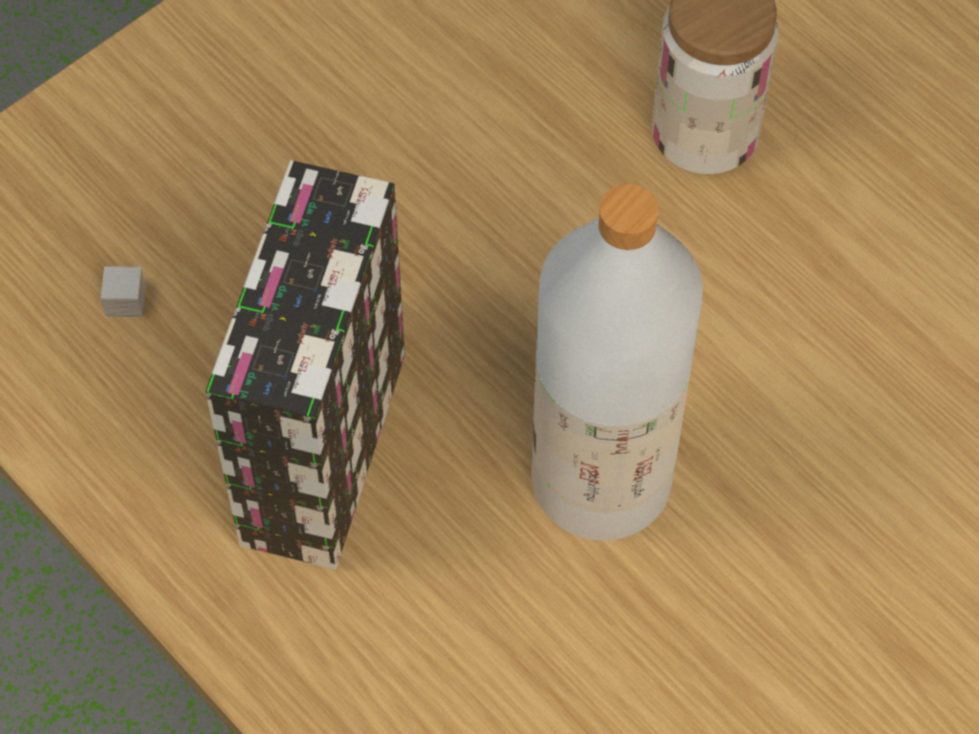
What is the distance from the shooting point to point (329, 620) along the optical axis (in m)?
1.42

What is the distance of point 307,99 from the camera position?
62.91 inches

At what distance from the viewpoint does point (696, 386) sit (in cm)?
149.2

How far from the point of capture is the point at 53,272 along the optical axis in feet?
5.02

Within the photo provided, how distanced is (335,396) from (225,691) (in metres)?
0.21

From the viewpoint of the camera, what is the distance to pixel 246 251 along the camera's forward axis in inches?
60.61

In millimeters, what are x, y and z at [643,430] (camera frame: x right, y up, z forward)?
(87, -36, 1317)

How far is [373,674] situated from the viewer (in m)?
1.40

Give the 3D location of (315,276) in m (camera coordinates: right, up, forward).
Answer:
(-0.096, 0.050, 1.293)

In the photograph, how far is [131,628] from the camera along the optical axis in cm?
235.6

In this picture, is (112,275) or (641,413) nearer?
(641,413)

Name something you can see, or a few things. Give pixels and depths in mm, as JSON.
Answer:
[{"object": "box", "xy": [310, 363], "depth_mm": 1266}, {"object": "jar", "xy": [713, 81], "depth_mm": 1471}]

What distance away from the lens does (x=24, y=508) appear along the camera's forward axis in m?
2.42

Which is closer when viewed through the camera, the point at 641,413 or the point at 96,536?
the point at 641,413

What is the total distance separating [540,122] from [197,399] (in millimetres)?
307

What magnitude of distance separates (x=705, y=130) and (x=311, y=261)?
339 mm

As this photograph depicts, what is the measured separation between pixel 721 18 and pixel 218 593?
1.554 feet

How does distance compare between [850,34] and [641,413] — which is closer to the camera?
[641,413]
